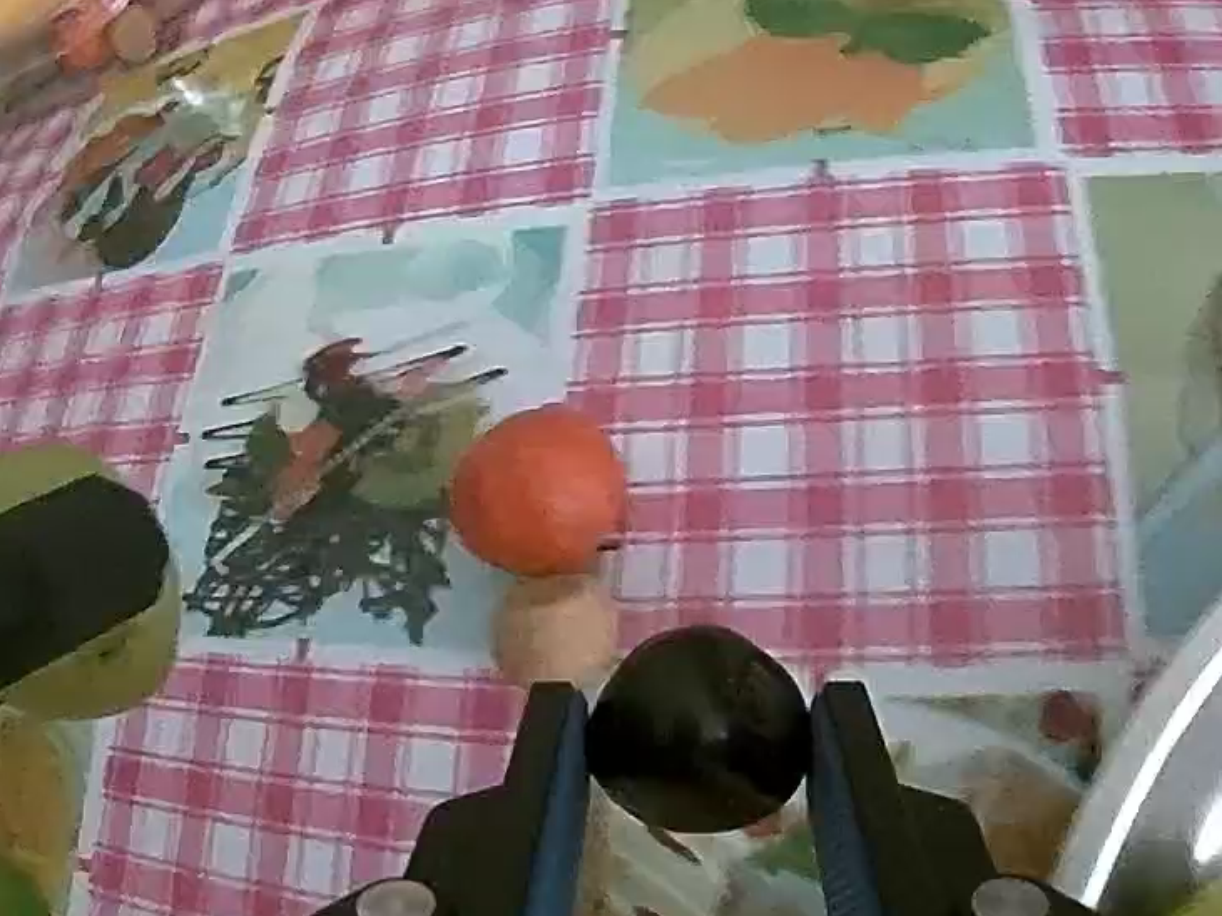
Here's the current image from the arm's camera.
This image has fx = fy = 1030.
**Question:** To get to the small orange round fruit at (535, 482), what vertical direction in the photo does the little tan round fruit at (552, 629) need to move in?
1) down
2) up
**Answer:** 2) up

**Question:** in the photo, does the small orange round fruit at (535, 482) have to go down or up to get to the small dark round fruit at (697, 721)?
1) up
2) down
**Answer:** 2) down

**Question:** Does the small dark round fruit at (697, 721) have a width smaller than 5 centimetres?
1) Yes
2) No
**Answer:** 1) Yes

